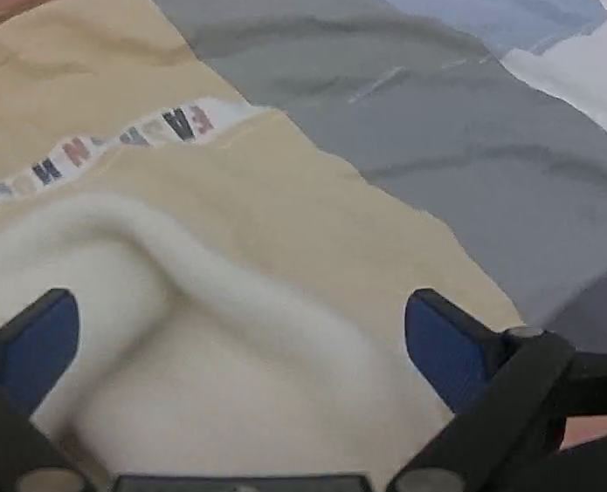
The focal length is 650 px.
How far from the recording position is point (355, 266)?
11.84 inches

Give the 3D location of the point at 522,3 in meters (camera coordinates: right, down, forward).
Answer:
(0.188, -0.197, 0.494)

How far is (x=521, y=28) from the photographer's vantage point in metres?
0.467

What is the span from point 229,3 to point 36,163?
206 mm

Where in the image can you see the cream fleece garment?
(233,356)

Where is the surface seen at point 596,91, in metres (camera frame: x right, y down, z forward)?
(0.211, -0.103, 0.417)

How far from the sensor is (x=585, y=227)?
0.329m

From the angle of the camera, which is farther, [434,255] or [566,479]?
[434,255]

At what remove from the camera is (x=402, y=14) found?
0.457 m

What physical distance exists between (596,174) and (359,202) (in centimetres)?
15.1

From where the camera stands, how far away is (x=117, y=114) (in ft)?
1.238

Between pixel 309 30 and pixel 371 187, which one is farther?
pixel 309 30

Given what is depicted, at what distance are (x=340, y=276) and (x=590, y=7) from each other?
1.223 feet

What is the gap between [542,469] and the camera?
6.1cm

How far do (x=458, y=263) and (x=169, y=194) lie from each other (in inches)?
5.90

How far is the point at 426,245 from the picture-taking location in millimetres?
312

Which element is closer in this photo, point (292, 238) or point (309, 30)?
point (292, 238)

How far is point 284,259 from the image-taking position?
301mm
